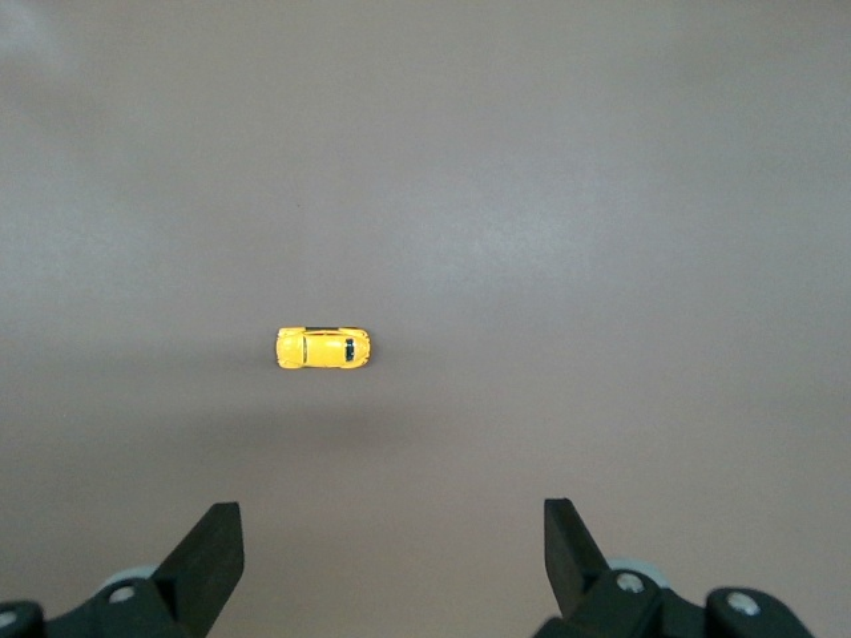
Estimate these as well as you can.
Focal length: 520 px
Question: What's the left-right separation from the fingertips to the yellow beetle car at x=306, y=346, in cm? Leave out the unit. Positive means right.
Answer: -12.1

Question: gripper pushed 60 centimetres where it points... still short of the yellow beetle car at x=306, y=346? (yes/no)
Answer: No

